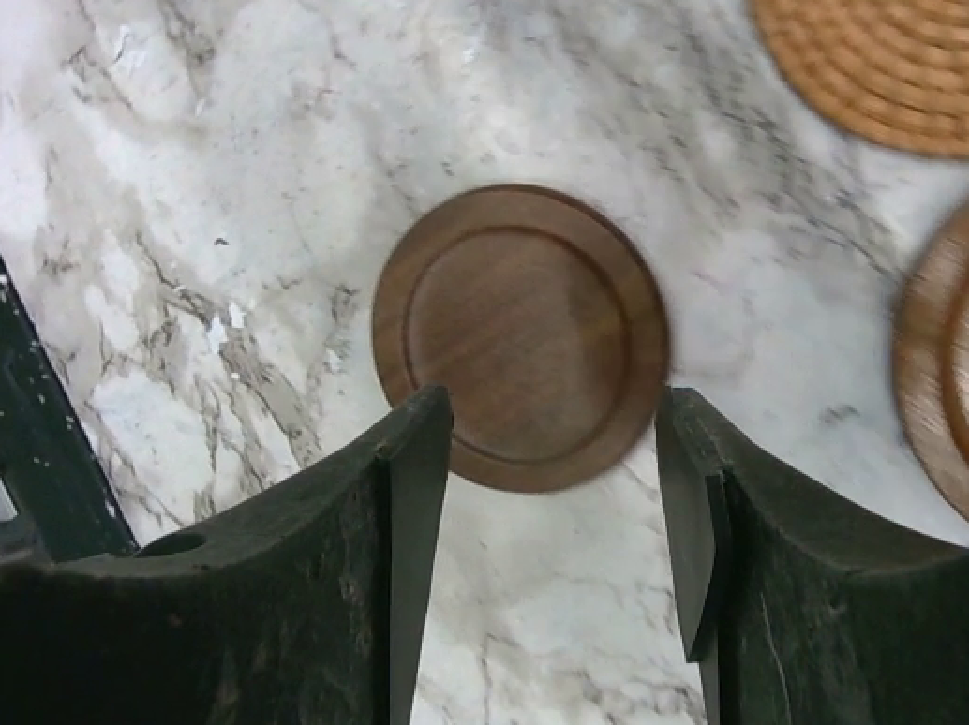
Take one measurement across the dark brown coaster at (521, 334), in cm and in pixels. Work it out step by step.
Actual span ≈ 9.0 cm
Opposite edges: (417, 221), (629, 451)
Span in the image = sqrt((629 - 417)^2 + (451 - 221)^2) = 313 px
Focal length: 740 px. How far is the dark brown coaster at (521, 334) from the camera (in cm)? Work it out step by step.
Distance from the camera = focal length * actual span / span in the image = 740 * 9.0 / 313 = 21.3 cm
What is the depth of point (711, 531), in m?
0.09
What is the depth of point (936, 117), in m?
0.17
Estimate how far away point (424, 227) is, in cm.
21.4
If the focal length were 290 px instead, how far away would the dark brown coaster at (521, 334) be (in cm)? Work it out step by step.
Distance from the camera = focal length * actual span / span in the image = 290 * 9.0 / 313 = 8.3 cm
